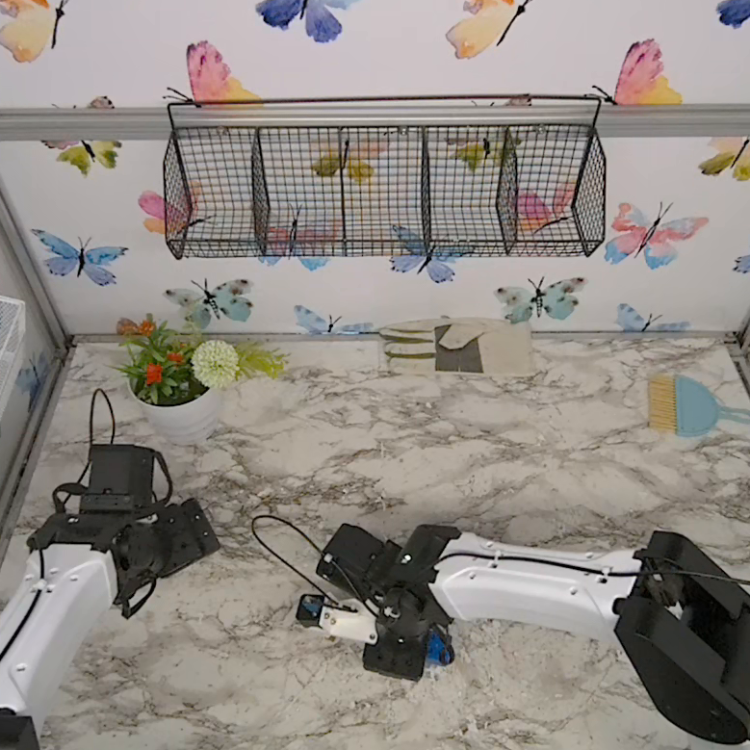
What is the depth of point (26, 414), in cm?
119.6
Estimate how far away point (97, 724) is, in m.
0.843
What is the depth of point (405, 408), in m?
1.145
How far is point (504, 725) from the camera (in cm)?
84.2
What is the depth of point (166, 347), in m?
0.996
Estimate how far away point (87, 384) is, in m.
1.176
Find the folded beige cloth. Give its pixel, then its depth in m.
(472, 346), 1.223 m
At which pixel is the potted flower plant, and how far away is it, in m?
(175, 379), 0.986 m
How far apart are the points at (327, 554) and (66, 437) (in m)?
0.585
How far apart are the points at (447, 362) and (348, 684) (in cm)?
53.8
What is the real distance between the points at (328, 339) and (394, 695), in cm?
61.5
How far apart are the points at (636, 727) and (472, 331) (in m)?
0.657
